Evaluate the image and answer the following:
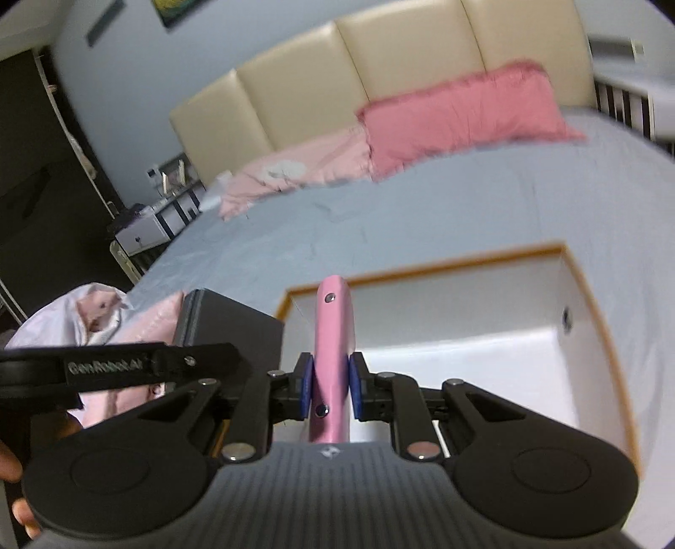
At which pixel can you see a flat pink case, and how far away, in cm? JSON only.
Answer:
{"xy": [333, 359], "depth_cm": 13.4}

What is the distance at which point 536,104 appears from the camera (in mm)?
714

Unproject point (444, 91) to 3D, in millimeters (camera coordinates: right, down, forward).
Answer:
(384, -671, 900)

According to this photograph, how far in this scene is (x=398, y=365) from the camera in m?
0.357

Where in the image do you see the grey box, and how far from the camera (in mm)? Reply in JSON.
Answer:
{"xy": [232, 325], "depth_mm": 194}

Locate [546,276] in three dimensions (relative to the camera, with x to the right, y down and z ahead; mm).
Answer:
(209, -8, 260)

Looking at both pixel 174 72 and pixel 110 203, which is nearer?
pixel 174 72

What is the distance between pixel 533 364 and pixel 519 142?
2.464 feet

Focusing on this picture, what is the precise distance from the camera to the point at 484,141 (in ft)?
2.576

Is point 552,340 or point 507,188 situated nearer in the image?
point 552,340

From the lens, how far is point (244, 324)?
0.661 feet

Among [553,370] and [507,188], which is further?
[507,188]

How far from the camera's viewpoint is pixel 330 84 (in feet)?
3.432

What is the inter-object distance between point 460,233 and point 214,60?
1353 millimetres

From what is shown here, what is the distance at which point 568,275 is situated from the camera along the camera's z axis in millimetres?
233

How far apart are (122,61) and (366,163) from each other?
5.171ft

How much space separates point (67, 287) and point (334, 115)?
1.744 metres

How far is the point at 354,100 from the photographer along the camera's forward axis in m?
1.072

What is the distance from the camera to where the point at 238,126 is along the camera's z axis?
122.8cm
